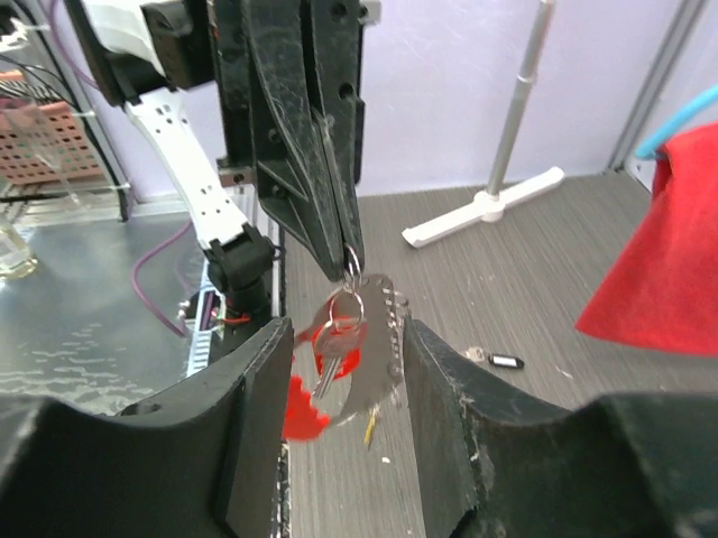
I wonder if the spot at column 304, row 475 is further away from the camera than the spot at column 700, row 178. -> yes
Depth check: which is nearer the camera, the spot at column 46, row 124 or the spot at column 255, row 503? -> the spot at column 255, row 503
the depth at the spot at column 129, row 86? -> 48.8 centimetres
Estimate the camera's range to the spot at column 661, row 144. -> 32.8 centimetres
In this picture, how far from the camera is the spot at column 127, row 229? -> 82.5 centimetres
Distance of the spot at column 46, row 124 relative to the spot at column 127, row 229? -> 24.6 centimetres
